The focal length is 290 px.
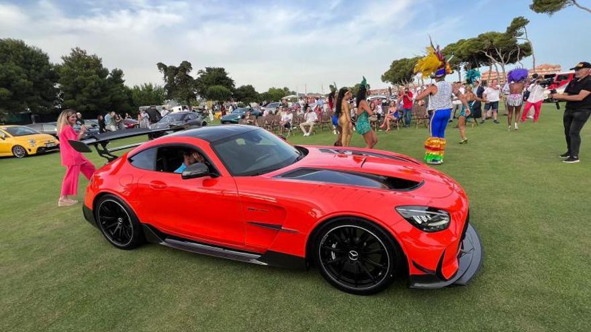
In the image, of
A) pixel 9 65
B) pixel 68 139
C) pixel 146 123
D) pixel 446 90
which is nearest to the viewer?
pixel 68 139

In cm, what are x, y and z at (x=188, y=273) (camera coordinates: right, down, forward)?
(-111, 112, 301)

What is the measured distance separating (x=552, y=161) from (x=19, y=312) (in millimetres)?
8384

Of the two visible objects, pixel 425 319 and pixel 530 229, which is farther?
pixel 530 229

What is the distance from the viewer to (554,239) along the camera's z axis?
302 centimetres

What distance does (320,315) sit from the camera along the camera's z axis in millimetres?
2297

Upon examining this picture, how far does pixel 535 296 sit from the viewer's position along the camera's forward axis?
227cm

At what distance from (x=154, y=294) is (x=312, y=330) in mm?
1555

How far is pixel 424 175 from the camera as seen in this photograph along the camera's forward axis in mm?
2816

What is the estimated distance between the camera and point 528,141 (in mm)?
7840

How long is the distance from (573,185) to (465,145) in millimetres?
3651

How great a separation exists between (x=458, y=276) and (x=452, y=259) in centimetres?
14

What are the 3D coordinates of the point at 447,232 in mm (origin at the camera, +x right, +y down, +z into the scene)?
(1148, 502, 2201)

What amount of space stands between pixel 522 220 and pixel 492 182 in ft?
5.22

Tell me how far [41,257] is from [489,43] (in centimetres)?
5055

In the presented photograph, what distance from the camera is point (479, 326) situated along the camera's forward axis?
6.76 ft

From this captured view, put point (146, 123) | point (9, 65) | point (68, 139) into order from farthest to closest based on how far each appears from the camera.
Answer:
point (9, 65), point (146, 123), point (68, 139)

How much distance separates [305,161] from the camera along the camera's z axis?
3.16 m

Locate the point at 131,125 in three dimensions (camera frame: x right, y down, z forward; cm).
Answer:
(-1415, -347, 2514)

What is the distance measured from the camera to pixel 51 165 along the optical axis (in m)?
10.2

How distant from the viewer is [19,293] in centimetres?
291

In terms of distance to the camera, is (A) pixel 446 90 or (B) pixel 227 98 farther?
(B) pixel 227 98

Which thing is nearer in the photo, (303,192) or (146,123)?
(303,192)
